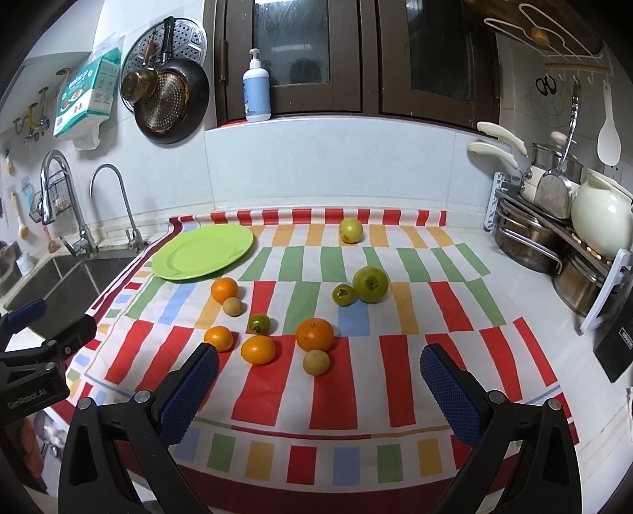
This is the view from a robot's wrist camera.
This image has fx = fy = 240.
The true width of the yellow-green guava is 4.8 centimeters.
The round green apple appears at a camera distance of 31.9 centimeters.
The distance between the lens and the white kitchen counter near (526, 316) is 28.7 centimeters.
